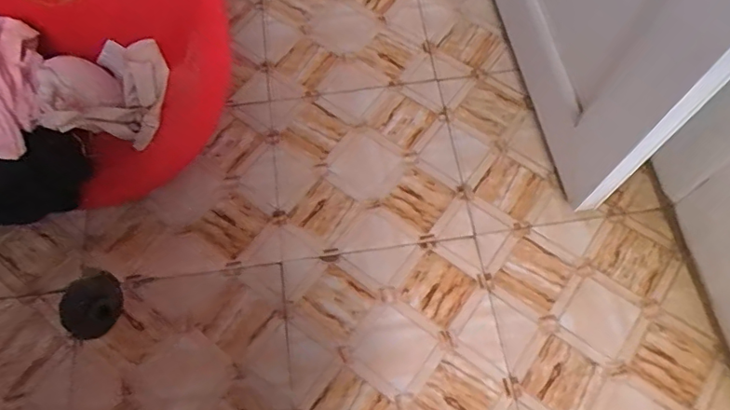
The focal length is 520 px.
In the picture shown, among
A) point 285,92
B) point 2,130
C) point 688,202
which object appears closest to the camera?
point 2,130

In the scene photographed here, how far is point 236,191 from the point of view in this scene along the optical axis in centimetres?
83.3

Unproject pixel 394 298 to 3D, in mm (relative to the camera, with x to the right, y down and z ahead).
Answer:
(43, 137, 759)

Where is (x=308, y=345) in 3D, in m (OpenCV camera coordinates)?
(-0.080, 0.198, 0.731)

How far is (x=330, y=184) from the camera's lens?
2.728 ft

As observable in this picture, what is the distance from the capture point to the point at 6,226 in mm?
759

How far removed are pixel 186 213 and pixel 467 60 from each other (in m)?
0.56

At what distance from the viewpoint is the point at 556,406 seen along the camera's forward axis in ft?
2.27

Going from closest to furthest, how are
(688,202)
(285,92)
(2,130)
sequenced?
(2,130) < (688,202) < (285,92)

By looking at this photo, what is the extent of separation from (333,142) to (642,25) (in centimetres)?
47.1

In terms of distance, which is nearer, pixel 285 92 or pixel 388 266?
pixel 388 266

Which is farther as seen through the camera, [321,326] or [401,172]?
[401,172]

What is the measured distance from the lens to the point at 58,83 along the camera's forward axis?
28.45 inches

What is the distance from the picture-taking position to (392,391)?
0.71 metres

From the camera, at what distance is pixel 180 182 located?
833 mm

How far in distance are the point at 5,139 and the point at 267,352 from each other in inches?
17.93

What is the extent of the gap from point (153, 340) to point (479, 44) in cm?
73.0

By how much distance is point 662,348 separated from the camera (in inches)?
28.37

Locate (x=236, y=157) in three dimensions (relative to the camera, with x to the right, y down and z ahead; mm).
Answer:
(-213, -78, 860)

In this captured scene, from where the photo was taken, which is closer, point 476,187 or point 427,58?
point 476,187

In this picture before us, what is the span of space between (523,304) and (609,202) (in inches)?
8.74

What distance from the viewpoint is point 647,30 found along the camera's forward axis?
56.5 centimetres

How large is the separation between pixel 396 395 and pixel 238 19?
0.73m
